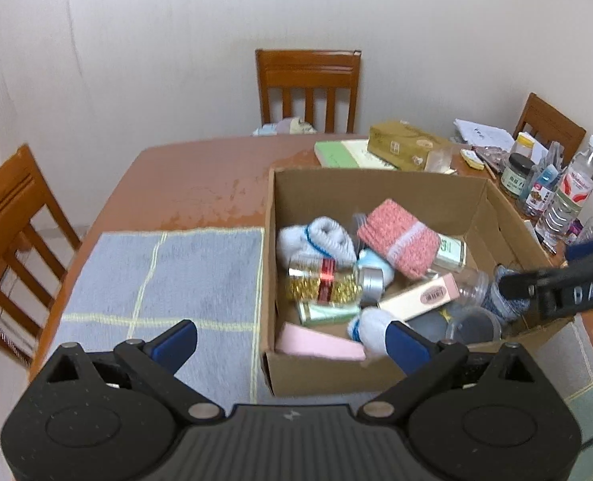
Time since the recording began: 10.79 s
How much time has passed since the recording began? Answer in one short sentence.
10.79 s have passed since the recording began.

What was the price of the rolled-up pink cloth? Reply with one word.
Unknown

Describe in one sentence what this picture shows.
A black gripper is in front of an open cardboard box holding rolled cloths, small cartons and clear containers, on a wooden table with chairs around it.

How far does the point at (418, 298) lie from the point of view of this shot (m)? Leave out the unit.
0.257

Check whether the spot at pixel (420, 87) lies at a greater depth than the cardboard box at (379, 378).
yes

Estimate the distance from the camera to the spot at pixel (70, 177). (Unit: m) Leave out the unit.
1.192

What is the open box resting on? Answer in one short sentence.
It is resting on a wooden table partly covered by a grey-blue cloth.

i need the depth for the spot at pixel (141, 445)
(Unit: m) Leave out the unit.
0.041

